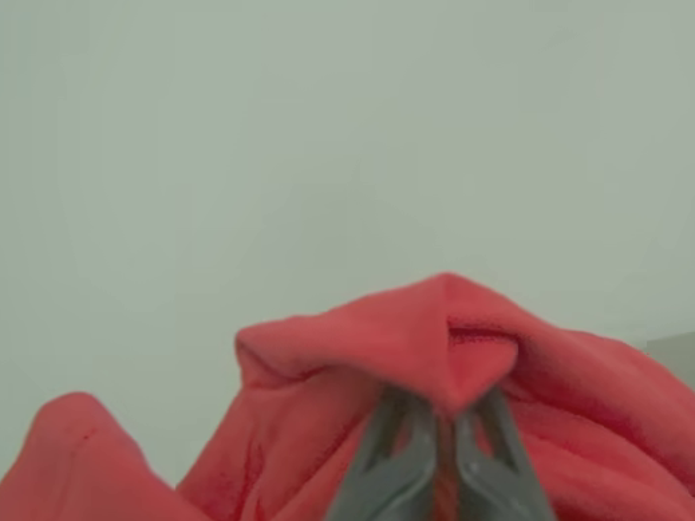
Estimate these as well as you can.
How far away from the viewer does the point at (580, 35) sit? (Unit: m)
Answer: 0.68
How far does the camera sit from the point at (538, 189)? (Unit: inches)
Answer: 28
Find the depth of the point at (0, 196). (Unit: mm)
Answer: 528
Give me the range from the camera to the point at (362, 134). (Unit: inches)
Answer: 25
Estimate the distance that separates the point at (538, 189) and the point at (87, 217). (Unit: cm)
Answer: 44
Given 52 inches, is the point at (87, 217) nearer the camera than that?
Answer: Yes.
